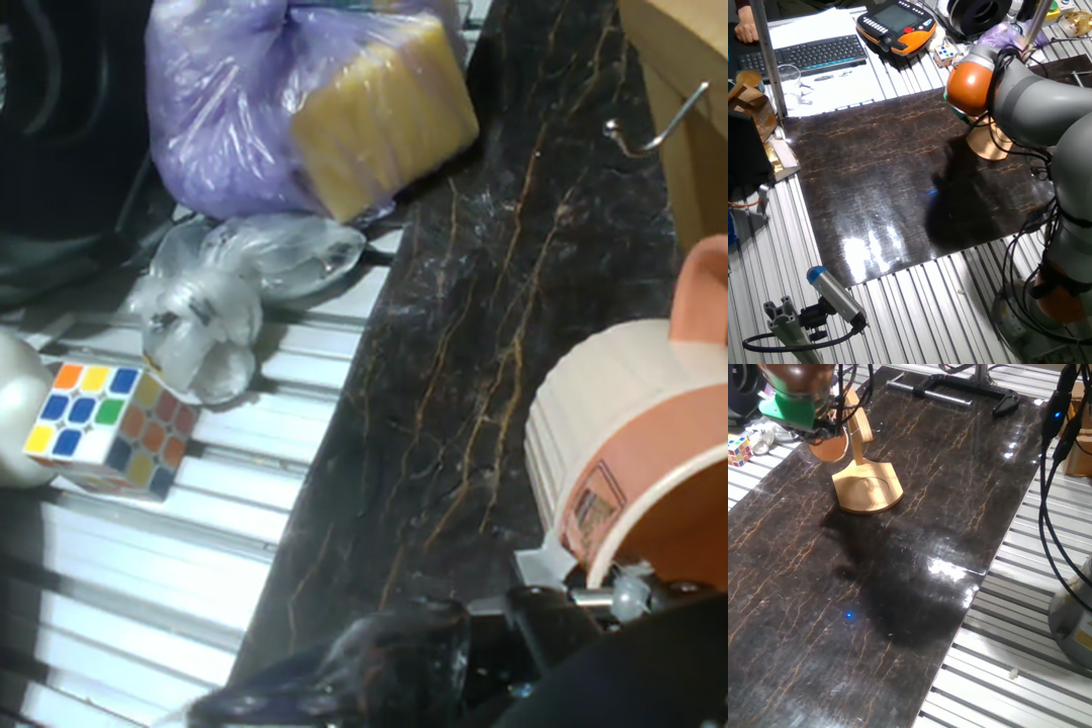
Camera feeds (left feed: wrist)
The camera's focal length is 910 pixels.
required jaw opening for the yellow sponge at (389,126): 10.1 centimetres.
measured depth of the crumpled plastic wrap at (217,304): 48.6 centimetres.
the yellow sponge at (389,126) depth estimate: 49.4 centimetres.
